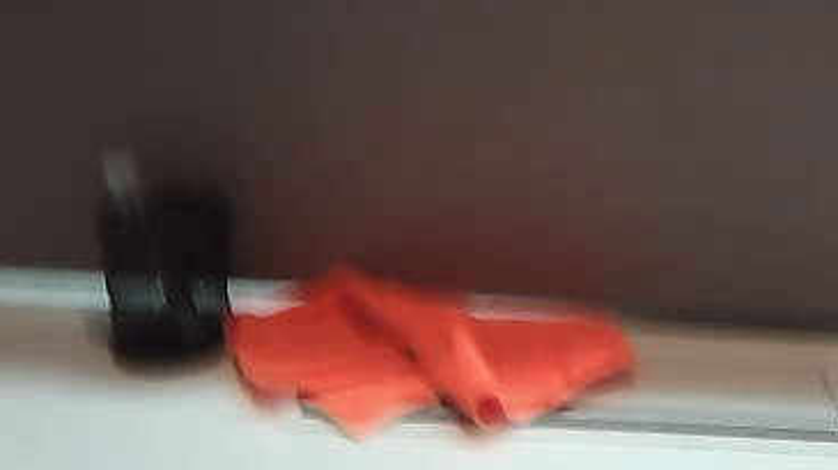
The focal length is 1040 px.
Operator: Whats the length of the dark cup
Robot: Approximately 125 mm.
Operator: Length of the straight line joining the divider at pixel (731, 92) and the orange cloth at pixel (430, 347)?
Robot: Roughly 281 mm in a straight line.
